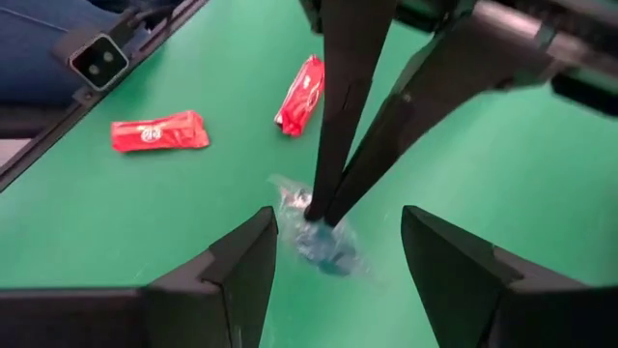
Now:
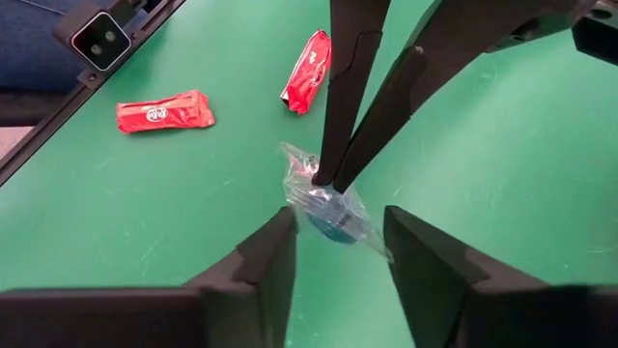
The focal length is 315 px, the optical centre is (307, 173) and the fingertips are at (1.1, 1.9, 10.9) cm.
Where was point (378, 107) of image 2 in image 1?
[368, 149]
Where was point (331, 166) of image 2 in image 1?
[323, 202]
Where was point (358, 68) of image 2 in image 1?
[350, 110]
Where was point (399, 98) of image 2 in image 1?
[388, 142]
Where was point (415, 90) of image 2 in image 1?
[403, 134]
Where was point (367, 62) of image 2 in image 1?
[358, 106]
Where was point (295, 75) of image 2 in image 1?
[289, 99]
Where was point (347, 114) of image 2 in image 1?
[338, 154]
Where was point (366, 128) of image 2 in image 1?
[357, 166]
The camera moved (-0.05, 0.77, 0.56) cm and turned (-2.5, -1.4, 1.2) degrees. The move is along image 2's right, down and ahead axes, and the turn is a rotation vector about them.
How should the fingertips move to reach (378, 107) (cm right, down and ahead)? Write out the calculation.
In image 1: (368, 149)
Lens distortion: small
Corrected for the turn = (368, 149) rotated by (2.5, 1.4, -1.2) degrees = (376, 134)
Parallax in y = 134 - 107 = 27 px
Pixels from centre = 134 - 173 = -39 px
Depth = (focal length × move down - pixels from centre × move ahead) / parallax = (315 × 0.77 - (-39) × 0.56) / 27 = (242.55 - (-21.84)) / 27 = 264.39 / 27 = 9.8 cm
Right of the camera = (x - centre x) × depth / focal length = (378 - 307) × 9.8 / 315 = 2.2 cm
Down from the camera = (y - centre y) × depth / focal length = (107 - 173) × 9.8 / 315 = -2.1 cm
From the fingertips = (right, down, depth) - fingertips = (2.2, -2.1, 9.8) - (1.1, 1.9, 10.9) = (1.1, -4.0, -1.1) cm
Would the fingertips close on that exact spot? no
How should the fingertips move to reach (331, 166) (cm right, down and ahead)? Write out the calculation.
In image 1: (323, 202)
Lens distortion: small
Corrected for the turn = (323, 202) rotated by (2.5, 1.4, -1.2) degrees = (331, 188)
Parallax in y = 188 - 166 = 22 px
Pixels from centre = 188 - 173 = 15 px
Depth = (focal length × move down - pixels from centre × move ahead) / parallax = (315 × 0.77 - 15 × 0.56) / 22 = (242.55 - 8.4) / 22 = 234.15 / 22 = 10.6 cm
Right of the camera = (x - centre x) × depth / focal length = (331 - 307) × 10.6 / 315 = 0.8 cm
Down from the camera = (y - centre y) × depth / focal length = (166 - 173) × 10.6 / 315 = -0.2 cm
From the fingertips = (right, down, depth) - fingertips = (0.8, -0.2, 10.6) - (1.1, 1.9, 10.9) = (-0.3, -2.1, -0.3) cm
Would the fingertips close on that exact spot? no
